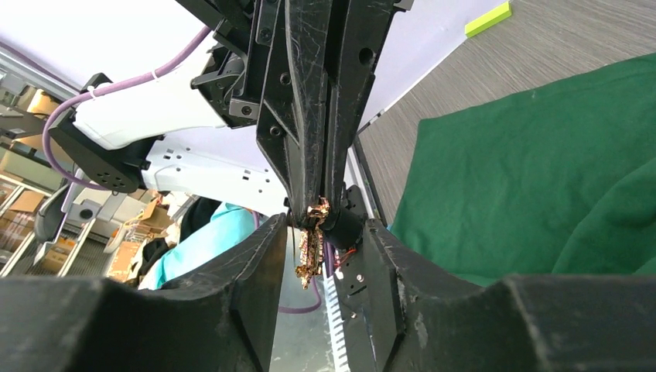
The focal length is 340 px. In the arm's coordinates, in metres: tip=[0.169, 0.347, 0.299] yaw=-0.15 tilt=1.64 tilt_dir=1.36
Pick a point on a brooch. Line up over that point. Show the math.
Brooch: pixel (312, 249)
Spot straight below the gripper: (323, 225)
Gap right in the picture ≈ -0.004 m
Gap up in the picture ≈ -0.012 m
Picture right, in the arm's axes = (cos(yaw), sin(yaw)) = (cos(-0.15), sin(-0.15)) = (0.989, -0.149)
Picture up, in the arm's axes = (-sin(yaw), cos(yaw)) = (0.149, 0.989)
Move = gap right × picture right + gap up × picture up = -0.004 × (0.989, -0.149) + (-0.012) × (0.149, 0.989) = (-0.006, -0.011) m
New position = tip + move = (0.169, 0.347) + (-0.006, -0.011) = (0.163, 0.336) m
Length of the move = √((-0.006)² + (-0.011)²) = 0.013 m
Already lined up (within 0.02 m)? 0.013 < 0.02, so yes
